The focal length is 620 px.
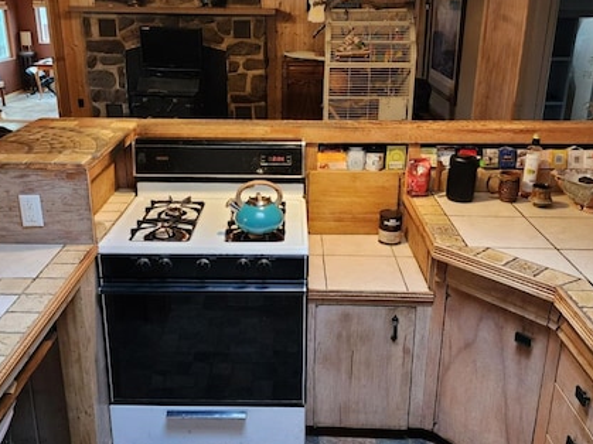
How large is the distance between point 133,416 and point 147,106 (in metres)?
4.95

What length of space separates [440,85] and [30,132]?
12.7 ft

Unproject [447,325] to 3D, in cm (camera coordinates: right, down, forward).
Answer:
(55, 38, 229)

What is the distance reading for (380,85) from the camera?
11.1 feet

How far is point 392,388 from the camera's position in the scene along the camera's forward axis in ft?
7.99

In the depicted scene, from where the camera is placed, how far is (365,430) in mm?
2531

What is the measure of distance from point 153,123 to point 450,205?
4.26 feet

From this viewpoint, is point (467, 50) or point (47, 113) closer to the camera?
point (467, 50)

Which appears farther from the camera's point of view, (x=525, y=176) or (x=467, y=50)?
(x=467, y=50)

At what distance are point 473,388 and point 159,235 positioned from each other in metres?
1.26

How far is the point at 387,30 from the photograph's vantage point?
343 centimetres

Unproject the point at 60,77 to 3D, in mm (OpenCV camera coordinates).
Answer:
(-2862, -1758, 7331)

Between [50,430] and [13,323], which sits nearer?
[13,323]

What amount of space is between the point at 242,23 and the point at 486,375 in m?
5.32

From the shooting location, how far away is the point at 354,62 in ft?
11.0

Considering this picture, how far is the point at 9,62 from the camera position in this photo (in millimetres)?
10572

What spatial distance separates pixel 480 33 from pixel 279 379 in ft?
9.48

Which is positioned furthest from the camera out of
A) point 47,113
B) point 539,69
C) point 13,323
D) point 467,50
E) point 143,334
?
point 47,113

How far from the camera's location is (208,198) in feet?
8.56

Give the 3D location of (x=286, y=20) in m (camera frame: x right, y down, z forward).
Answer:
(-0.11, -2.19, 6.65)

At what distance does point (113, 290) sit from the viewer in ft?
7.12

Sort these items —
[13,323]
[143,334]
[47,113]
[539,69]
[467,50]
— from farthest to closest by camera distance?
1. [47,113]
2. [467,50]
3. [539,69]
4. [143,334]
5. [13,323]

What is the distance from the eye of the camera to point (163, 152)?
2603mm
